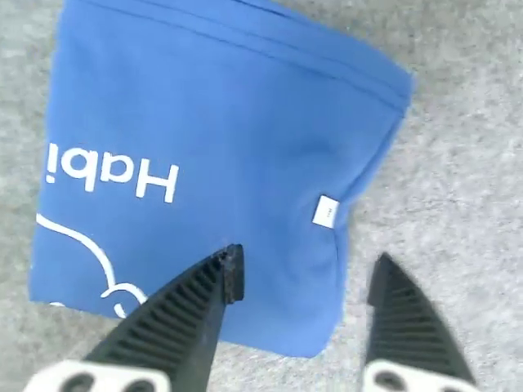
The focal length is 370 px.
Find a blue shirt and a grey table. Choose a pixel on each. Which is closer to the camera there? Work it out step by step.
Blue shirt: at (205, 148), depth ≈ 17.0 cm
Grey table: at (457, 162), depth ≈ 20.8 cm
Compare the depths: 17.0 < 20.8
Answer: blue shirt
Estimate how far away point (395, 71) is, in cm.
16.5
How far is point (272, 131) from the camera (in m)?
0.167
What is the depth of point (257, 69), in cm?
15.9
